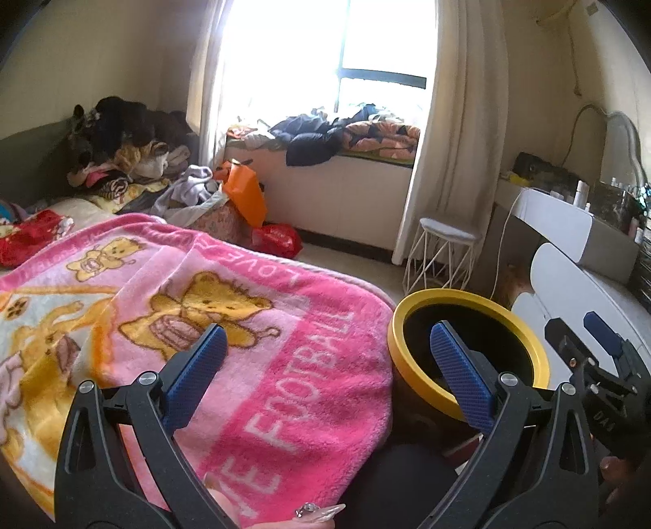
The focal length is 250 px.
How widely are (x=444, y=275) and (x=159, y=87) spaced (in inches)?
121.86

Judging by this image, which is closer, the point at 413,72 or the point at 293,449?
the point at 293,449

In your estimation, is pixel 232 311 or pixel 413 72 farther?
pixel 413 72

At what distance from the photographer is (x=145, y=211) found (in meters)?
1.292

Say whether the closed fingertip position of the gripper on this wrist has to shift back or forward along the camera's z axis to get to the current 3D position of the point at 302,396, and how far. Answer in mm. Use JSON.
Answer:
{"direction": "forward", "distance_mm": 101}

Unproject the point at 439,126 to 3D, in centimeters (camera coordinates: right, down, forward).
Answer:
(58.0, -67.8, 106.1)

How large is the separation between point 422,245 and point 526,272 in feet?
2.062

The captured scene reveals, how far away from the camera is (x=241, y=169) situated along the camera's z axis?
4.699 ft

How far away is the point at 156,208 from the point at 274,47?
2049 millimetres

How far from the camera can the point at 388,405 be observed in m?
0.256

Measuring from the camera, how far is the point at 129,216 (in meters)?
0.589

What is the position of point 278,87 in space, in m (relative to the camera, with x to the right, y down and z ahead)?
(-0.471, -1.713, 2.044)

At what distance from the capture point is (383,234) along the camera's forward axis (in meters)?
1.595

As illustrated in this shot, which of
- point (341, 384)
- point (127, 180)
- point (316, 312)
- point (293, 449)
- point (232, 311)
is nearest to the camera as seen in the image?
point (293, 449)

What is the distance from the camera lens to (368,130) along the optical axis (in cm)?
137.2

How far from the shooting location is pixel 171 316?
30.3 centimetres

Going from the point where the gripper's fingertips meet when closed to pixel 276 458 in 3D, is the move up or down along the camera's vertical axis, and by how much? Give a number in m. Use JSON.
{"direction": "down", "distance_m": 0.140}

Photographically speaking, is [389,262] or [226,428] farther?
[389,262]

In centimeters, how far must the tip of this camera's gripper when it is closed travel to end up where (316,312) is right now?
24.4

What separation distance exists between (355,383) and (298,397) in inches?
2.70

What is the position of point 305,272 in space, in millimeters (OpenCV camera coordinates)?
(-37, 25, 454)

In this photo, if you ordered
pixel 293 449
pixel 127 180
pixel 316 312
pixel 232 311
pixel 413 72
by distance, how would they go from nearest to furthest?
pixel 293 449 → pixel 232 311 → pixel 316 312 → pixel 127 180 → pixel 413 72

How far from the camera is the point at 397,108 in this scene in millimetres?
1416

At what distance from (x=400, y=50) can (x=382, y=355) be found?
2.420 m

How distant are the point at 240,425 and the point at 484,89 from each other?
5.324ft

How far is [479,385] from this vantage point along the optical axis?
0.065 metres

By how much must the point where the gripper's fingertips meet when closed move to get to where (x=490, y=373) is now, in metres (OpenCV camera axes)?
(0.059, 0.006, -0.062)
